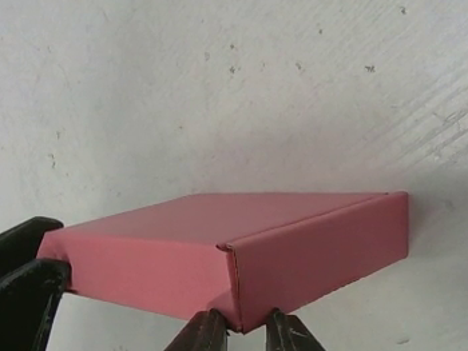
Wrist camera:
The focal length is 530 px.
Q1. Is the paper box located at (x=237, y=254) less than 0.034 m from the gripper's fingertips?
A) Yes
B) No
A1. A) Yes

